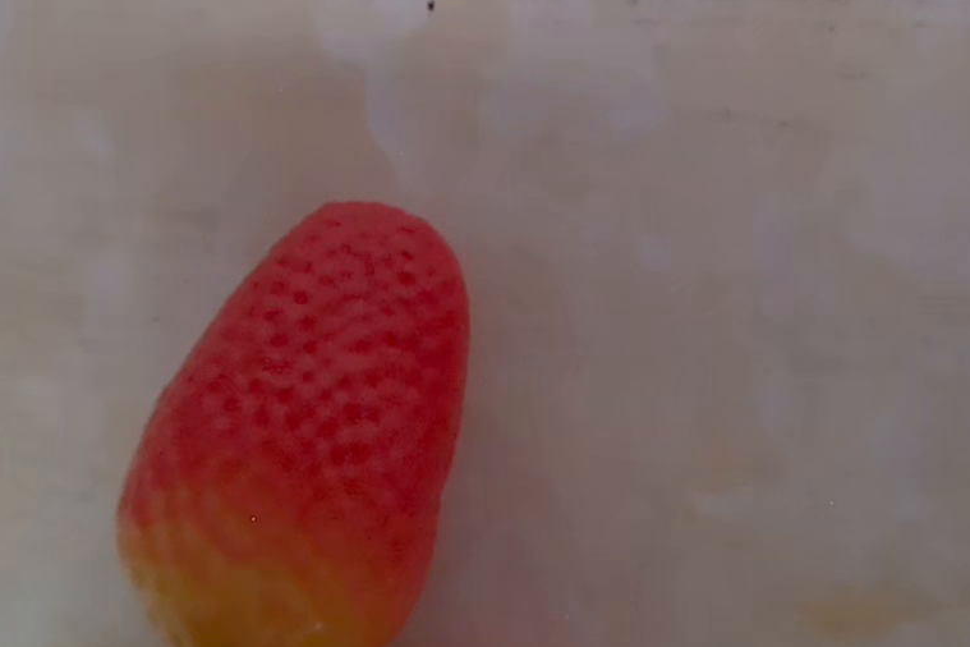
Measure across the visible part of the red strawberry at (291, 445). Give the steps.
True span: about 3.7 cm
Endpoints: (156, 407), (442, 488)
Apparent span = sqrt((442 - 156)^2 + (488 - 407)^2) = 297 px
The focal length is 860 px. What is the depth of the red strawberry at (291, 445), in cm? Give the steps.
Depth = focal length * true span / apparent span = 860 * 3.7 / 297 = 10.7 cm
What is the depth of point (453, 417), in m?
0.115
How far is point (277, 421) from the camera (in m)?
0.104
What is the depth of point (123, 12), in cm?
13.8
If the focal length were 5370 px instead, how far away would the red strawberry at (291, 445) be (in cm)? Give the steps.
Depth = focal length * true span / apparent span = 5370 * 3.7 / 297 = 66.9 cm
